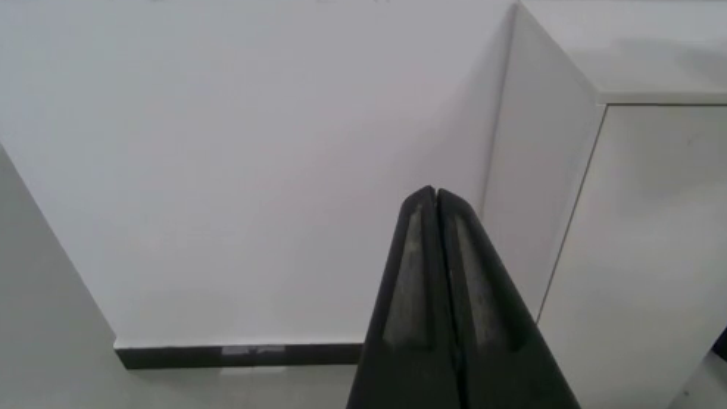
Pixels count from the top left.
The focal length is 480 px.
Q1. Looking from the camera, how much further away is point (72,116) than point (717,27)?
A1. 0.154m.

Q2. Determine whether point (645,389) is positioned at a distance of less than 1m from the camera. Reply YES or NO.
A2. YES.

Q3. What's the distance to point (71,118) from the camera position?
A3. 0.540m.

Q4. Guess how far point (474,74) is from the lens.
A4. 0.500m.

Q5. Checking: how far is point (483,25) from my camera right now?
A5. 0.472m.

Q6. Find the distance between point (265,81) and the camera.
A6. 0.511m.

